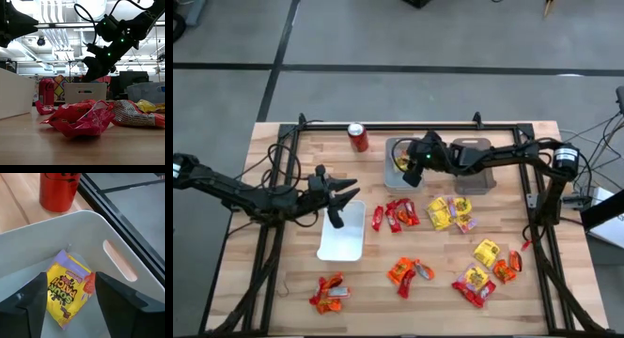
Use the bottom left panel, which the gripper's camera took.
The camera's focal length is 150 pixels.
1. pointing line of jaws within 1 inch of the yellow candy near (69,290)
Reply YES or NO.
NO.
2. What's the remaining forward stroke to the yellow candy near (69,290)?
Roughly 0.071 metres.
